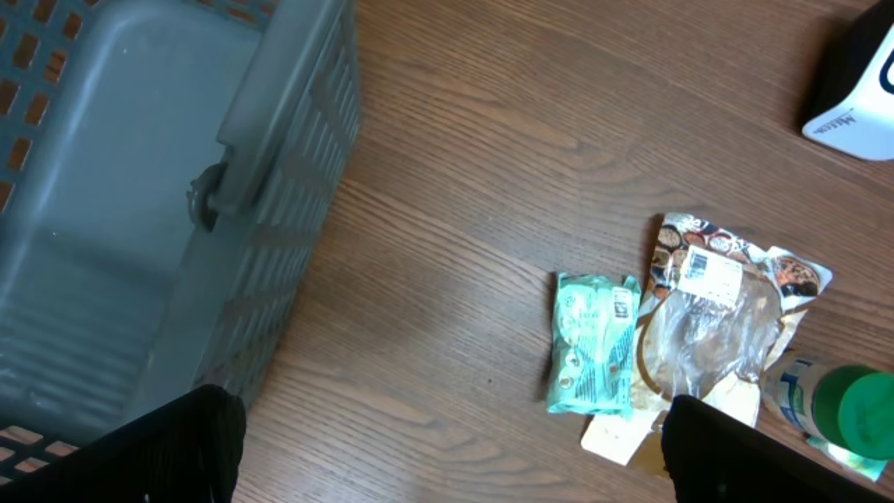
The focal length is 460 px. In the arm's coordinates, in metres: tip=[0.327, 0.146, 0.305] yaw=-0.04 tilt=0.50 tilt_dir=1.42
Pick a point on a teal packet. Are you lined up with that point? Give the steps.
Teal packet: at (591, 343)
Where the gripper would land: (426, 304)
Offset right in the picture ≈ 0.141 m
Offset up in the picture ≈ -0.030 m
Picture right, in the arm's axes = (cos(yaw), sin(yaw)) = (cos(-0.04), sin(-0.04)) = (0.999, -0.040)
Picture up, in the arm's axes = (-sin(yaw), cos(yaw)) = (0.040, 0.999)
Move = offset right × picture right + offset up × picture up = 0.141 × (0.999, -0.040) + (-0.030) × (0.040, 0.999) = (0.140, -0.036) m
Target = tip + move = (0.327, 0.146) + (0.140, -0.036) = (0.467, 0.110) m
Distance to move = √(0.140² + (-0.036)²) = 0.145 m
Lined up (within 0.02 m)? 0.145 ≥ 0.02, so no
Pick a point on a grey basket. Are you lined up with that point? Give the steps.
Grey basket: at (126, 210)
Where the gripper would land: (426, 304)
Offset right in the picture ≈ -0.251 m
Offset up in the picture ≈ 0.078 m
Picture right, in the arm's axes = (cos(yaw), sin(yaw)) = (cos(-0.04), sin(-0.04)) = (0.999, -0.040)
Picture up, in the arm's axes = (-sin(yaw), cos(yaw)) = (0.040, 0.999)
Move = offset right × picture right + offset up × picture up = -0.251 × (0.999, -0.040) + 0.078 × (0.040, 0.999) = (-0.248, 0.088) m
Target = tip + move = (0.327, 0.146) + (-0.248, 0.088) = (0.079, 0.234) m
Distance to move = √((-0.248)² + 0.088²) = 0.263 m
Lined up (within 0.02 m)? 0.263 ≥ 0.02, so no
